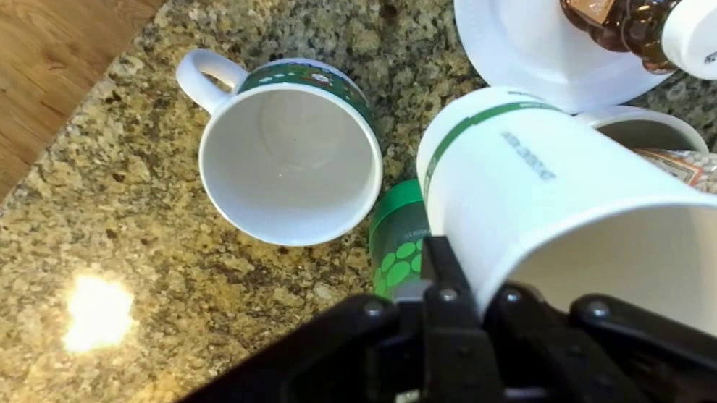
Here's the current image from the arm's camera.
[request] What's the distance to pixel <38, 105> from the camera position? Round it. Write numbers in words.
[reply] One hundred forty-four centimetres.
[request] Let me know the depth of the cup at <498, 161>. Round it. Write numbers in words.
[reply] Sixteen centimetres.
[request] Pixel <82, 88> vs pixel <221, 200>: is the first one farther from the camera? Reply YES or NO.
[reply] YES.
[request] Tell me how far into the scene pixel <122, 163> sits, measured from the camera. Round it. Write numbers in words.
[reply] Forty-five centimetres.
